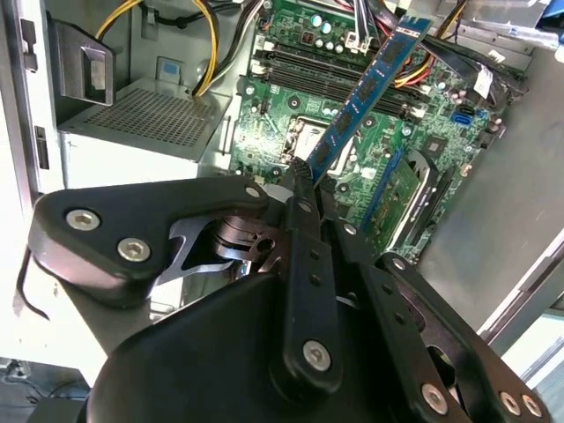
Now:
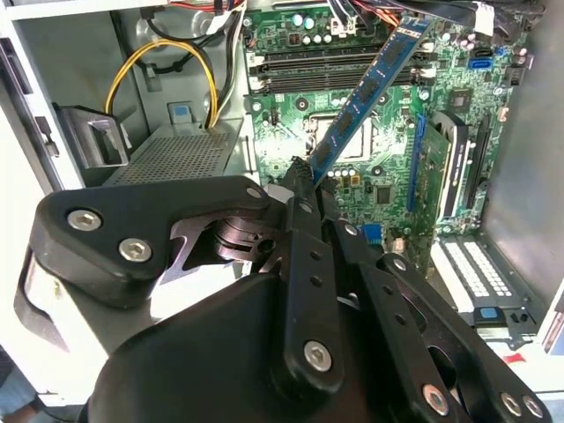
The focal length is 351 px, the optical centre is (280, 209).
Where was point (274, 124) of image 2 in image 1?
[262, 113]
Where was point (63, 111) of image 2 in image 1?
[56, 24]
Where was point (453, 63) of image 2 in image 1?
[439, 111]
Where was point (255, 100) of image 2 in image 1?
[249, 84]
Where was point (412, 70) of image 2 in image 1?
[404, 106]
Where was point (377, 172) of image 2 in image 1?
[343, 189]
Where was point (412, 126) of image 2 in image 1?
[388, 156]
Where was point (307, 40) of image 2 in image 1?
[319, 43]
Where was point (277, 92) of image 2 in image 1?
[274, 82]
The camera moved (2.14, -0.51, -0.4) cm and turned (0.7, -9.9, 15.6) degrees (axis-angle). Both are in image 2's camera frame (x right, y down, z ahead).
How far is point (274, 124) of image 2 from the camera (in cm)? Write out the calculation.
Match in image 1: (262, 113)
Lens distortion: small
Without the rotation = (262, 113) rotated by (-0.7, 9.9, -15.6) degrees = (297, 118)
Shift in x = 297 − 274 = 23 px
Pixels from centre = 297 − 280 = 17 px
Depth = (focal length × move right − pixels from centre × move ahead) ÷ shift = (351 × 2.14 − 17 × (-0.4)) ÷ 23 = (751.14 − (-6.8)) ÷ 23 = 757.94 ÷ 23 = 33.0 cm
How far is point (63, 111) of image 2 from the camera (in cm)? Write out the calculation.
Match in image 1: (56, 24)
Lens distortion: small
Without the rotation = (56, 24) rotated by (-0.7, 9.9, -15.6) degrees = (99, 99)
Shift in x = 99 − 63 = 36 px
Pixels from centre = 99 − 280 = -181 px
Depth = (focal length × move right − pixels from centre × move ahead) ÷ shift = (351 × 2.14 − (-181) × (-0.4)) ÷ 36 = (751.14 − 72.4) ÷ 36 = 678.74 ÷ 36 = 18.9 cm
